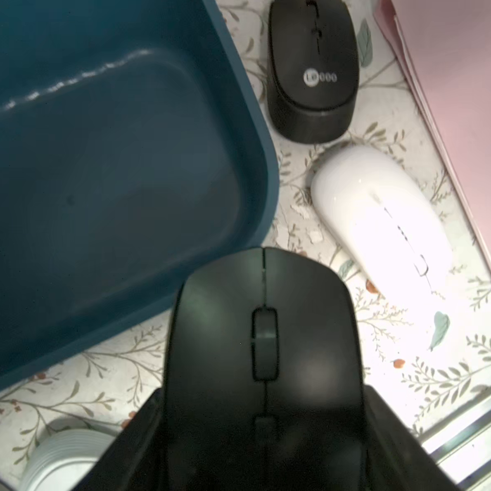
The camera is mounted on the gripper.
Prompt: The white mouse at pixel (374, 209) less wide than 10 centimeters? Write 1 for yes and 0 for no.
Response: 1

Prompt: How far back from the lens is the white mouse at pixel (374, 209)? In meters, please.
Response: Around 0.168 meters

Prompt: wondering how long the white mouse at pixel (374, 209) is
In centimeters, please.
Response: Around 10.7 centimeters

